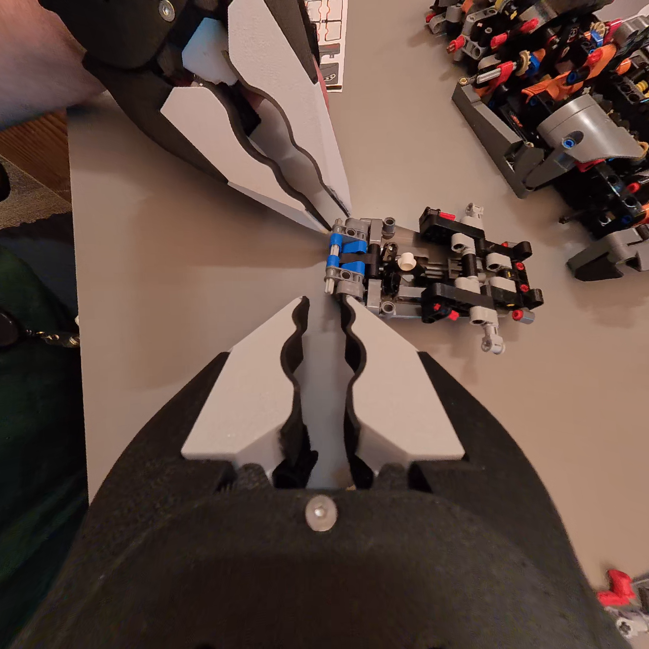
How far is point x=223, y=163 from me, looking through this camera (inches)? Round it. 6
What depth would a depth sensor at the camera report for point x=272, y=125 (inches)? Round it. 9
How much farther off is point x=14, y=433 than point x=101, y=596 (inches)? Round it. 5
What's the z-distance of point x=253, y=484 from the camera (inches)? Round it. 2
Who is nearer to the camera, point x=635, y=177 or point x=109, y=222? point x=635, y=177
Compute the norm of the vector from point x=253, y=484 to point x=14, y=433. [inches] Round it. 8
